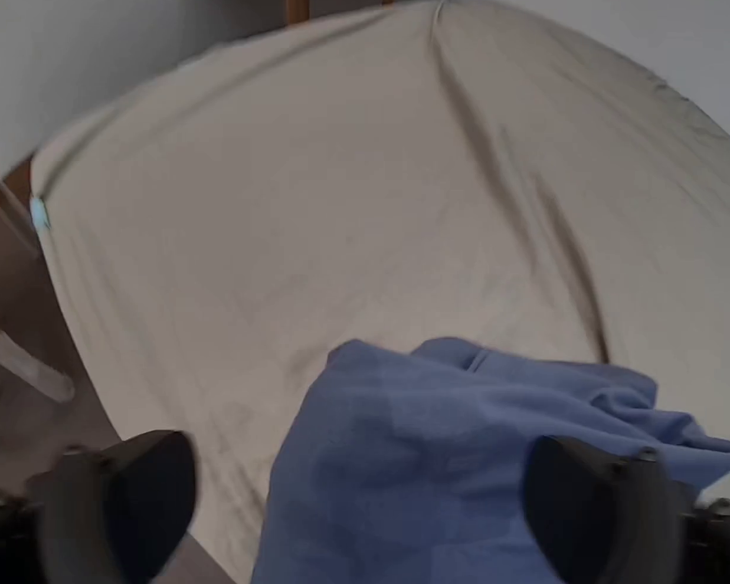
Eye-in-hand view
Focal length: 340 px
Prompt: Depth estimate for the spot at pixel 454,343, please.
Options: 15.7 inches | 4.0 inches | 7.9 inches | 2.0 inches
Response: 7.9 inches

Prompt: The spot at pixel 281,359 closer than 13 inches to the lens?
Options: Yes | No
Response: Yes

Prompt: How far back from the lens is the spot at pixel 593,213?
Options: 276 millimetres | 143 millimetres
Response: 276 millimetres

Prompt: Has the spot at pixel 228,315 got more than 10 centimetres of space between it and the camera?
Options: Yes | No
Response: Yes

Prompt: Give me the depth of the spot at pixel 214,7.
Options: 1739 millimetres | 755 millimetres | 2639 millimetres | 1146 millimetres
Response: 1146 millimetres

